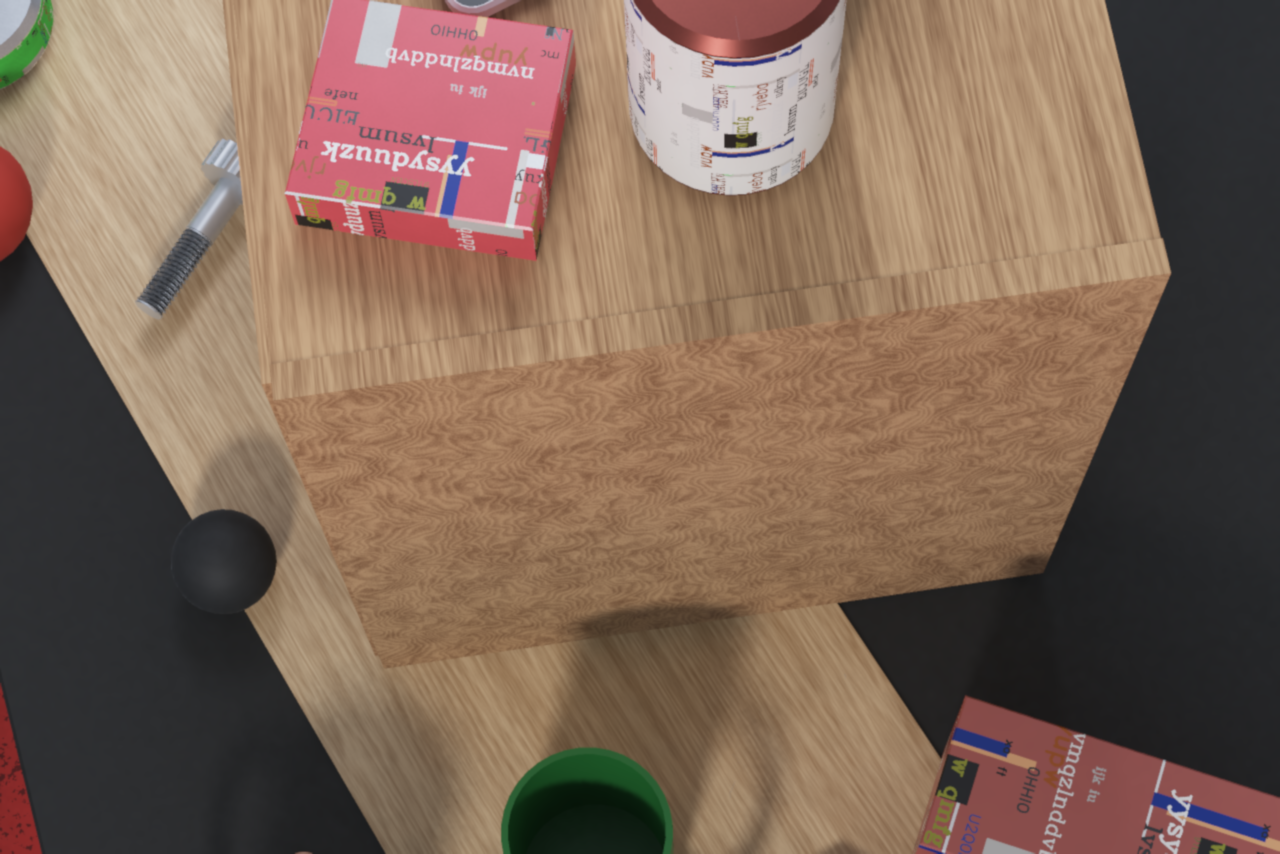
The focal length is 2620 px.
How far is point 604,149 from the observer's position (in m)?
0.943

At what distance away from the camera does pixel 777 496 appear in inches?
42.86

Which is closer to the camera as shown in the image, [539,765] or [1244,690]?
[539,765]

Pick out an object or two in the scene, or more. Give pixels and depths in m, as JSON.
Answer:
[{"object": "ball", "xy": [223, 561], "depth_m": 1.212}, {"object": "bolt", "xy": [197, 230], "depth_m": 1.295}]

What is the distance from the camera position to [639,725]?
1231 millimetres

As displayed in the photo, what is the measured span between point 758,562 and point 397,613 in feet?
0.533

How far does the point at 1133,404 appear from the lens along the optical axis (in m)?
1.285

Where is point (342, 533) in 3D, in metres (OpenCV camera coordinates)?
(-0.119, 0.043, 1.052)

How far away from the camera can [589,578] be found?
1.157m

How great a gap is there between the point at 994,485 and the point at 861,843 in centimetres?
19.7

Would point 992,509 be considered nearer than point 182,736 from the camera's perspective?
Yes

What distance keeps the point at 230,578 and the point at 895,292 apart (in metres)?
0.422

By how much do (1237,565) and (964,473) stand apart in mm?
224

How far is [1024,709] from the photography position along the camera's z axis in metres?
1.232

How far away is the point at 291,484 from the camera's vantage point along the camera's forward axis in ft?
4.186

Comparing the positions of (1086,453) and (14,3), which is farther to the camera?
(14,3)

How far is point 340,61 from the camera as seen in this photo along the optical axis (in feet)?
3.041

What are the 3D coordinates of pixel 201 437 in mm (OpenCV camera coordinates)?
(-215, 5, 1285)
